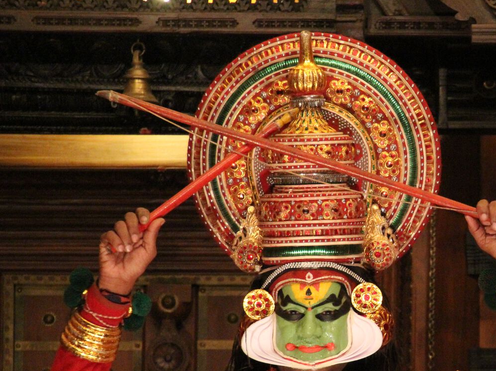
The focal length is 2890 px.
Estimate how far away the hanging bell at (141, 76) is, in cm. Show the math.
Opposite edges: (137, 40), (152, 102)
True size ≈ 20.3 cm
Size in pixels = √((152 - 137)² + (102 - 40)²) = 64 px
Depth = focal length · true size / size in pixels = 2890 · 20.3 / 64 = 916.7 cm
